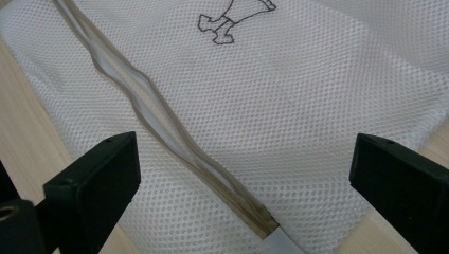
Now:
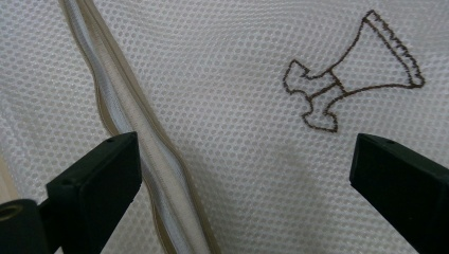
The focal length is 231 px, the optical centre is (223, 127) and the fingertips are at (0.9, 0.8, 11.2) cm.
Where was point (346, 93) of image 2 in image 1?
[235, 23]
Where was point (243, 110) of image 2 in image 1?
[177, 46]
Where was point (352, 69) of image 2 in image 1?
[235, 11]
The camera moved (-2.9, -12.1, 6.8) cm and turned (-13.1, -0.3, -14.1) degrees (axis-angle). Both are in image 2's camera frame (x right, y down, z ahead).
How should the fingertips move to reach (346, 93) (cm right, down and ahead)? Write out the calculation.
Match in image 1: (235, 23)
Lens distortion: small
Corrected for the turn = (235, 23) rotated by (13.1, 0.3, 14.1) degrees = (274, -41)
Shift in y = -41 - 93 = -134 px
Pixels from centre = -41 - 127 = -168 px
Depth = (focal length × move down - pixels from centre × move ahead) / shift = (231 × (-12.1) - (-168) × 6.8) / (-134) = (-2795.1 - (-1142.4)) / (-134) = -1652.7 / (-134) = 12.3 cm
Right of the camera = (x - centre x) × depth / focal length = (346 - 223) × 12.3 / 231 = 6.5 cm
Down from the camera = (y - centre y) × depth / focal length = (93 - 127) × 12.3 / 231 = -1.8 cm
From the fingertips = (right, down, depth) - fingertips = (6.5, -1.8, 12.3) - (0.9, 0.8, 11.2) = (5.6, -2.6, 1.1) cm
Between the fingers? no
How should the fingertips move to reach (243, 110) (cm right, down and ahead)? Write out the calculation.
Match in image 1: (177, 46)
Lens distortion: small
Corrected for the turn = (177, 46) rotated by (13.1, 0.3, 14.1) degrees = (203, -29)
Shift in y = -29 - 110 = -139 px
Pixels from centre = -29 - 127 = -156 px
Depth = (focal length × move down - pixels from centre × move ahead) / shift = (231 × (-12.1) - (-156) × 6.8) / (-139) = (-2795.1 - (-1060.8)) / (-139) = -1734.3 / (-139) = 12.5 cm
Right of the camera = (x - centre x) × depth / focal length = (243 - 223) × 12.5 / 231 = 1.1 cm
Down from the camera = (y - centre y) × depth / focal length = (110 - 127) × 12.5 / 231 = -0.9 cm
From the fingertips = (right, down, depth) - fingertips = (1.1, -0.9, 12.5) - (0.9, 0.8, 11.2) = (0.2, -1.7, 1.3) cm
Between the fingers? no
